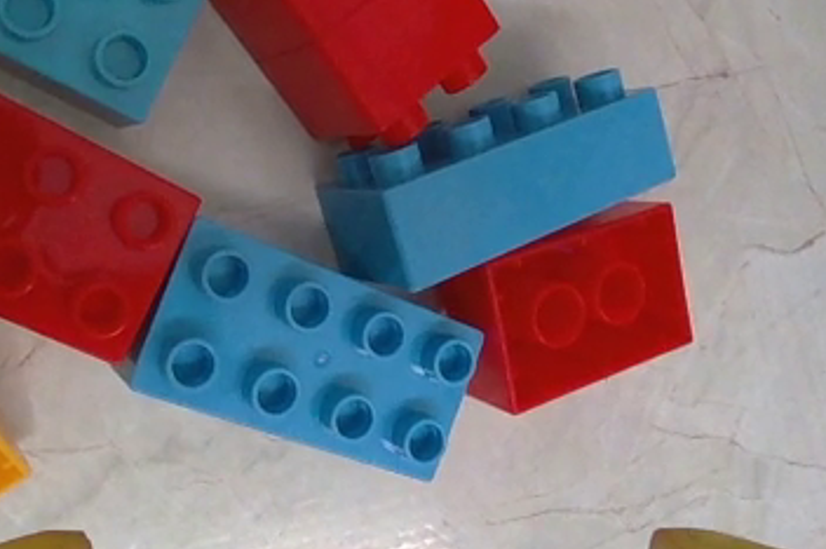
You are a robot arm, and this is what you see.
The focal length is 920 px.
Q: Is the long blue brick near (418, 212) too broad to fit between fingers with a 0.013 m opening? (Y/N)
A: Y
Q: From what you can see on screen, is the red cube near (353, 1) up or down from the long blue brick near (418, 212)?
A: up
